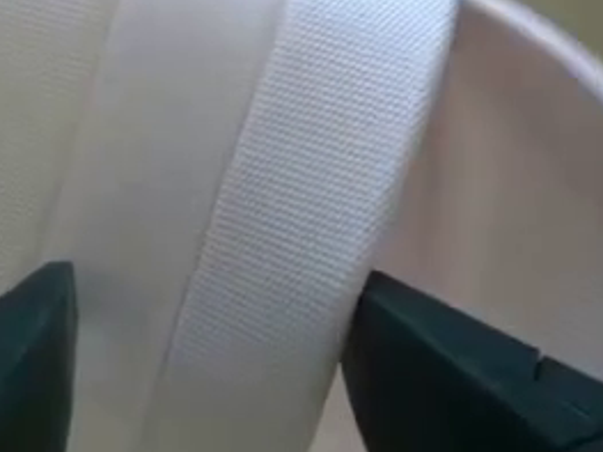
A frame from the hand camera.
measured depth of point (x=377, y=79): 100 mm
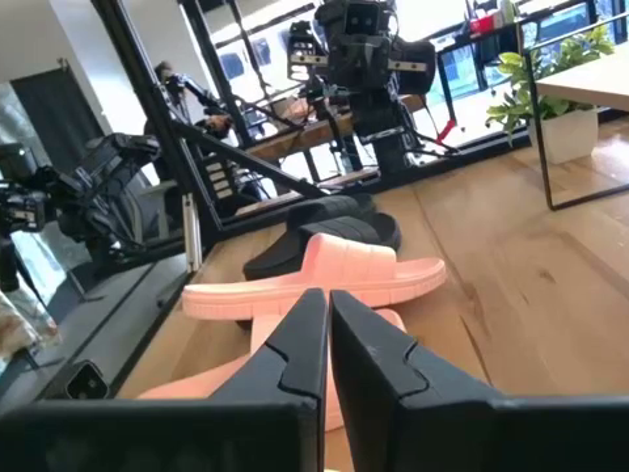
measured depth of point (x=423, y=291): 395 mm
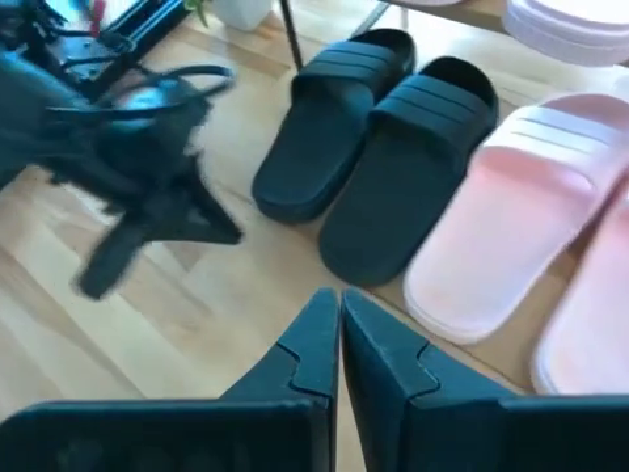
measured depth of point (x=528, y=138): 337 mm
